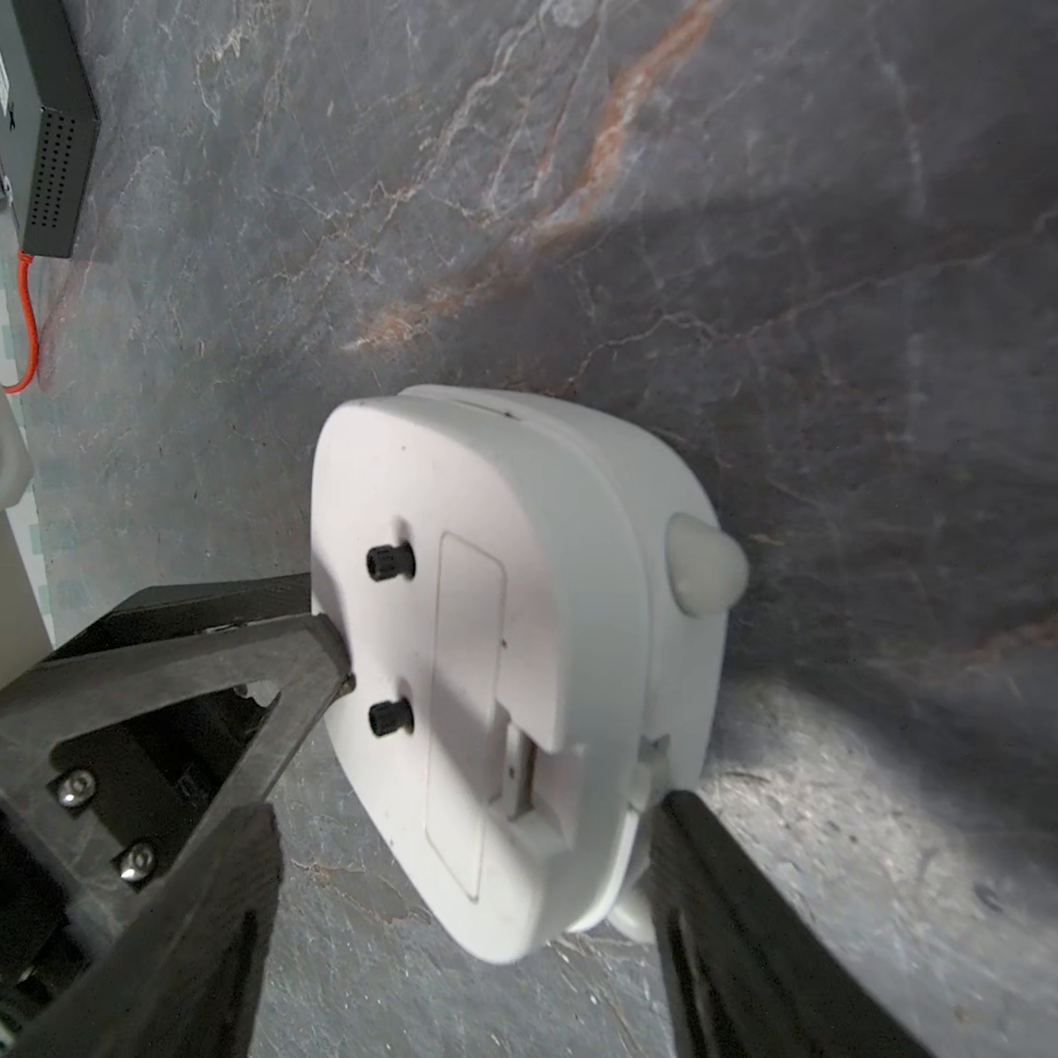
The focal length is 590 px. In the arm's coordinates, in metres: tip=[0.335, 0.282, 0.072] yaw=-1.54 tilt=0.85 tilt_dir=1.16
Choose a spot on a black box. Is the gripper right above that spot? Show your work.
Black box: at (18, 38)
Spot straight below the gripper: (511, 813)
Offset right in the picture: about -0.347 m
Offset up in the picture: about 0.252 m
Picture right, in the arm's axes = (cos(yaw), sin(yaw)) = (cos(-1.54), sin(-1.54)) = (0.031, -1.000)
Picture up, in the arm's axes = (-sin(yaw), cos(yaw)) = (1.000, 0.031)
Move = offset right * picture right + offset up * picture up = -0.347 * (0.031, -1.000) + 0.252 * (1.000, 0.031) = (0.241, 0.355) m
Target = tip + move = (0.335, 0.282) + (0.241, 0.355) = (0.576, 0.637) m
Length of the move = sqrt(0.241^2 + 0.355^2) = 0.429 m
Lined up (within 0.02 m)? 0.429 >= 0.02, so no
